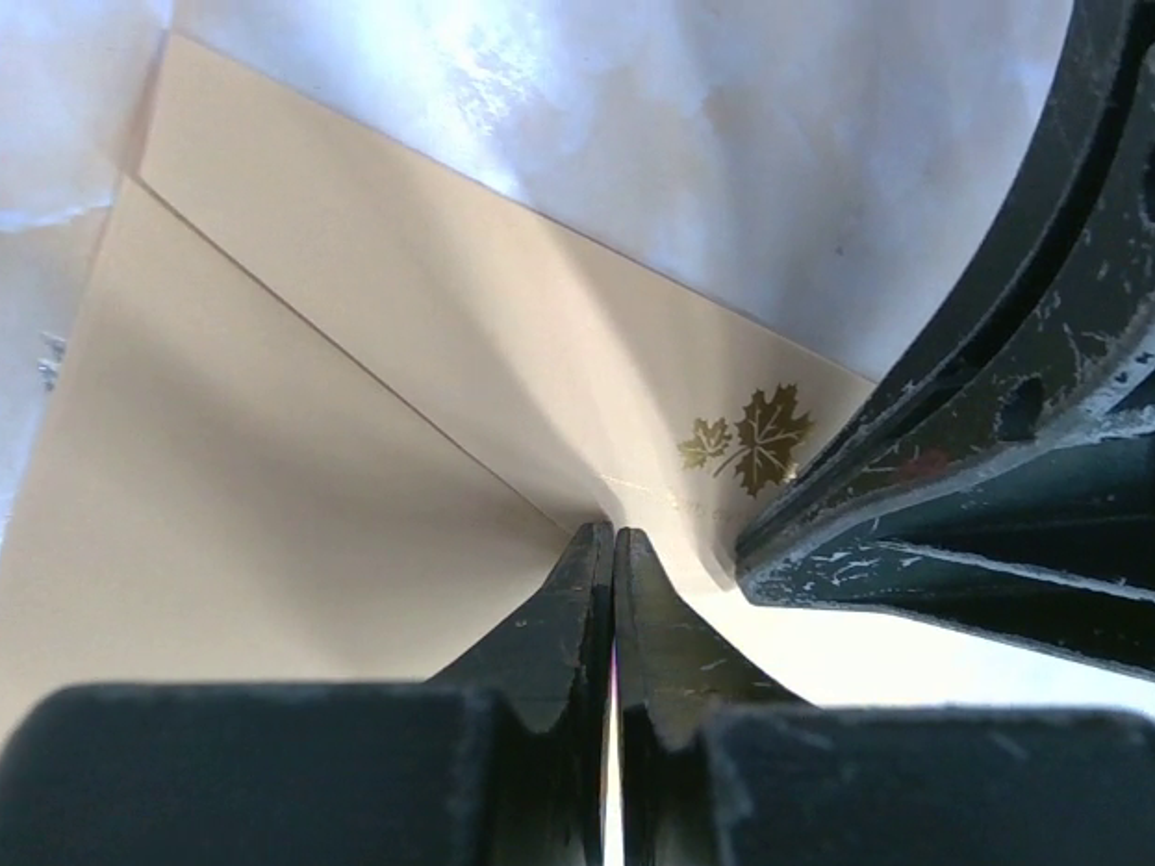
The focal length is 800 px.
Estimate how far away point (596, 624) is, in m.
0.099
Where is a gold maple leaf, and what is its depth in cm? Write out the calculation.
Position in the image: (772, 431)
Edges: (748, 491), (790, 386)
Span in pixels = √((790 - 748)² + (491 - 386)²) = 113 px
Real span ≈ 2.3 cm
Depth = focal length × real span / span in pixels = 800 × 2.3 / 113 = 16.3 cm
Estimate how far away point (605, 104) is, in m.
0.124
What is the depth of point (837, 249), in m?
0.156
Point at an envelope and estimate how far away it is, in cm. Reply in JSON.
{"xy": [390, 381], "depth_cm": 12.4}
